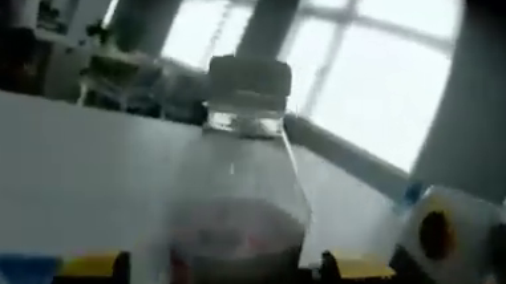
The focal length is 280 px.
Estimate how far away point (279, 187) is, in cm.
9.0
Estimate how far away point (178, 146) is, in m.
0.997
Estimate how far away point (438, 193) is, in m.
0.117
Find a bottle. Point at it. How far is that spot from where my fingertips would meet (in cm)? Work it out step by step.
Where the fingertips would meet: at (218, 242), depth ~ 12.4 cm
Bottle: at (237, 222), depth ~ 8.4 cm
Forward = object depth - fingertip depth = 8.4 - 12.4 = -4.0 cm
Right of the fingertips ~ 0.7 cm
Down from the fingertips ~ -2.3 cm
Total distance = sqrt(forward**2 + right**2 + down**2) = sqrt((-4.0)**2 + 0.7**2 + (-2.3)**2) = 4.7 cm
